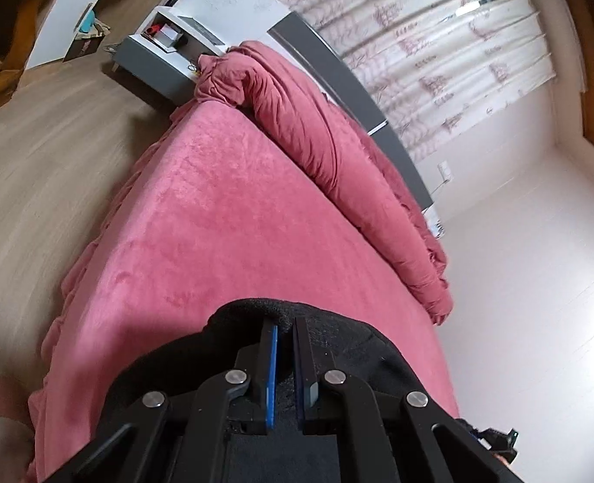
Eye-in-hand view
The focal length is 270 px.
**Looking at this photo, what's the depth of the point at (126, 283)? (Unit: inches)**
8.8 inches

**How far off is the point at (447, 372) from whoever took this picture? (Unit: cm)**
126.1 centimeters

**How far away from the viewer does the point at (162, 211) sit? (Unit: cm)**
30.2 centimeters

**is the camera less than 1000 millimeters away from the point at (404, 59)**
nope

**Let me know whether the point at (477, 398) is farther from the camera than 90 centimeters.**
yep

